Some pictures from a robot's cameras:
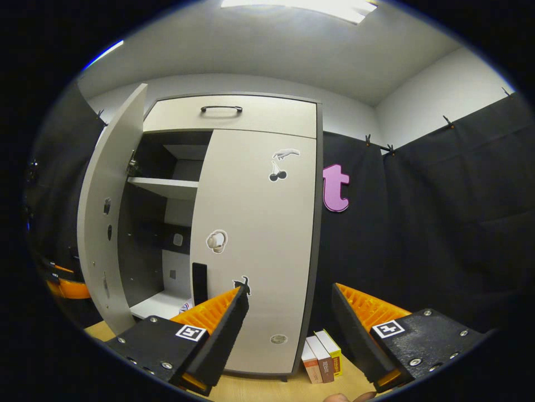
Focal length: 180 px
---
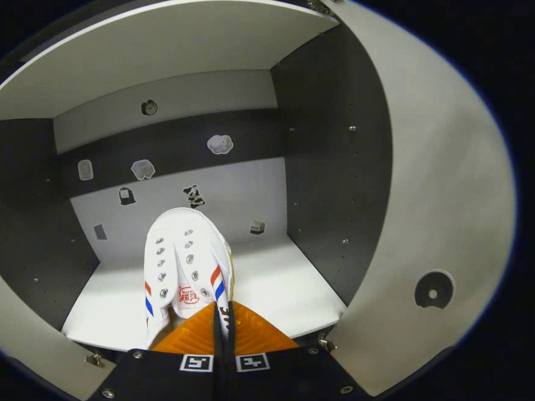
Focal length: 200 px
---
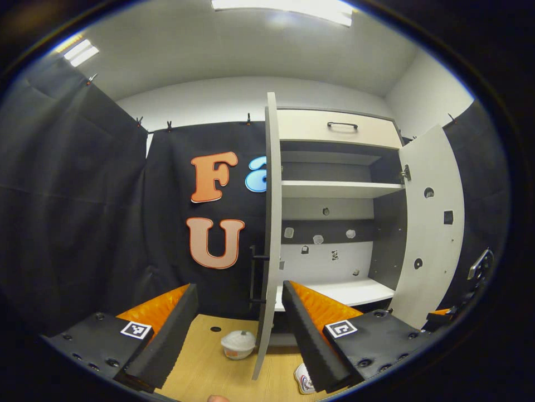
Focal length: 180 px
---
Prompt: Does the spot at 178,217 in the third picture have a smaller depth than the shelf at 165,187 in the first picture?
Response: No.

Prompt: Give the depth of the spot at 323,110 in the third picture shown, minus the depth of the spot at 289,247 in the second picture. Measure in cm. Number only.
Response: 14.1

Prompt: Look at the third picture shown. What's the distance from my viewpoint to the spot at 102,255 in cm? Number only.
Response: 50.0

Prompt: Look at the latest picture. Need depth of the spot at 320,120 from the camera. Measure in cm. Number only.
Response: 54.8

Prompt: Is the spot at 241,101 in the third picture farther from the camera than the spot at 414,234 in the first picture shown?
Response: Yes.

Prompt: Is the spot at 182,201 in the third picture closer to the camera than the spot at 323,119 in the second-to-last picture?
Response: No.

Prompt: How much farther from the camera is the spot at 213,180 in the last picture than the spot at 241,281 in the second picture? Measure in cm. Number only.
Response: 64.0

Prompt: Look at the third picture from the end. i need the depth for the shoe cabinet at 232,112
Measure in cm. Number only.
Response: 36.6

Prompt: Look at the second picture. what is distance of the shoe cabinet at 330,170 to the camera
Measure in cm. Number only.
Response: 26.0

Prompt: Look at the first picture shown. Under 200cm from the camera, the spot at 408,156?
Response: Yes.

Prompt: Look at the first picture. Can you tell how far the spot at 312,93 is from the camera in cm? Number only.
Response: 118.1

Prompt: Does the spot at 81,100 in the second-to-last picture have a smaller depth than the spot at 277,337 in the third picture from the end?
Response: Yes.

